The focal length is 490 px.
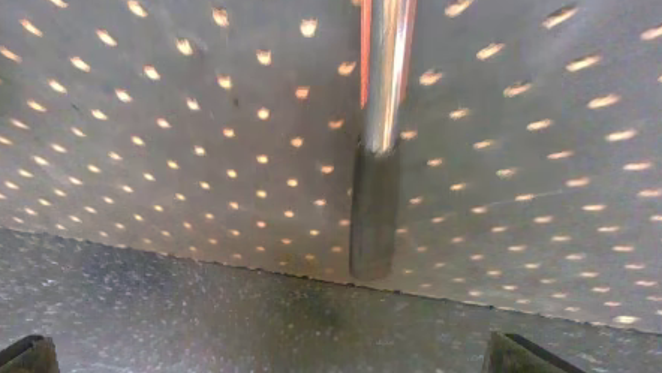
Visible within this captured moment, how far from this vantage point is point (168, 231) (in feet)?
0.84

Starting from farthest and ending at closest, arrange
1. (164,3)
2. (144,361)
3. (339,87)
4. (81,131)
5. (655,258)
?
(144,361) > (655,258) > (81,131) > (339,87) > (164,3)

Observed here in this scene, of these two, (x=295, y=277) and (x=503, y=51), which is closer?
(x=503, y=51)

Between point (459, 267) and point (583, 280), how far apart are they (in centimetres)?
5.8

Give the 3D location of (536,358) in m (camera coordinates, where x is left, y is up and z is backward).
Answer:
(-0.036, -0.030, -0.090)

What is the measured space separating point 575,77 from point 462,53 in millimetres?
33

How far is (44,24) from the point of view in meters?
0.15

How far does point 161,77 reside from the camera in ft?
0.54

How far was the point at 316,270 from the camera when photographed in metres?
0.27

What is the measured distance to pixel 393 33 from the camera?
14.1 cm

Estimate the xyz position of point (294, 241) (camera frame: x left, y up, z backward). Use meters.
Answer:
(0.019, -0.028, -0.249)

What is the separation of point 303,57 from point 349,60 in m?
0.01

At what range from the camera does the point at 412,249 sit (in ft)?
0.79

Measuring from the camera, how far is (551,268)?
0.24 m

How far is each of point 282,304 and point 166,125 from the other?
5.20 inches

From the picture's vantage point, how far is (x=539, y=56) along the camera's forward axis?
144mm

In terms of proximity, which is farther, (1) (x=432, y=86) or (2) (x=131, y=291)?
(2) (x=131, y=291)

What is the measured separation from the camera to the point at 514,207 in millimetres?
205

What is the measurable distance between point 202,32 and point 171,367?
186 mm

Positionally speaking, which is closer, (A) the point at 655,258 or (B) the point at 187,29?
(B) the point at 187,29

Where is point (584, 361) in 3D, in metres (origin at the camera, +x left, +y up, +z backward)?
(-0.135, -0.094, -0.280)

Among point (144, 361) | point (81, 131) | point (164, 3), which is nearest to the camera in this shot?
point (164, 3)

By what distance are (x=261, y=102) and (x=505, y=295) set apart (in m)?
0.18
